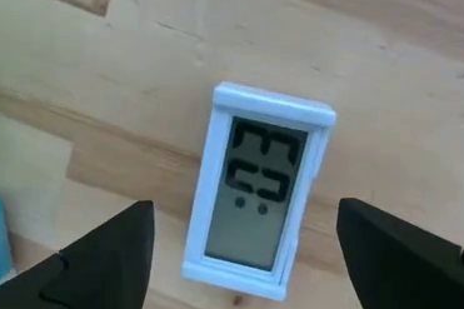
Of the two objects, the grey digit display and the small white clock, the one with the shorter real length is the grey digit display.
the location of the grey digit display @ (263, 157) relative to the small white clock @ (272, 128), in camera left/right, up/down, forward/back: 0.1 inches left, 0.3 inches down and 0.1 inches forward
